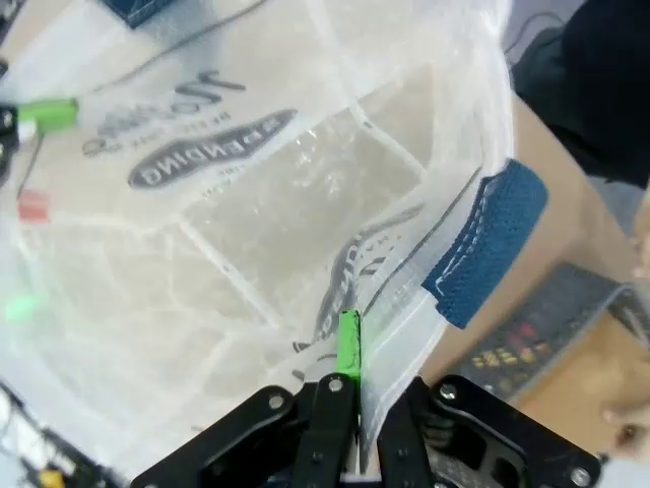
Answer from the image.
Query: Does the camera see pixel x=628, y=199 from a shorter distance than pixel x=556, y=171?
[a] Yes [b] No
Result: b
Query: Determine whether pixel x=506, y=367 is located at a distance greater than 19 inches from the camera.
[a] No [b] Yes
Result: a
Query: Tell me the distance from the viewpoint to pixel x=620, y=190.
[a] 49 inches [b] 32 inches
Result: a
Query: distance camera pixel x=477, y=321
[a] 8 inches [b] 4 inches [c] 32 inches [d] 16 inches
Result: d
